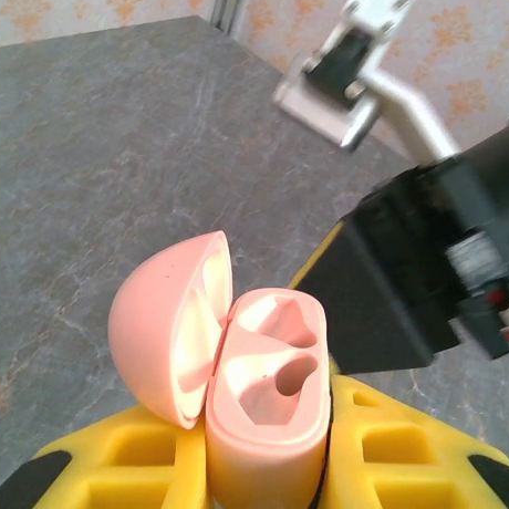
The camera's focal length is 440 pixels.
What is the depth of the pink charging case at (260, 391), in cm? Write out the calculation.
Actual size ≈ 4.5 cm
Opposite edges: (154, 257), (321, 469)
Size in the image = √((321 - 154)² + (469 - 257)²) = 270 px
Depth = focal length · actual size / size in the image = 440 · 4.5 / 270 = 7.3 cm
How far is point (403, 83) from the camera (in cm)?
63.9
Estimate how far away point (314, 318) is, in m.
0.09
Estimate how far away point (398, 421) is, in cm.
7.0
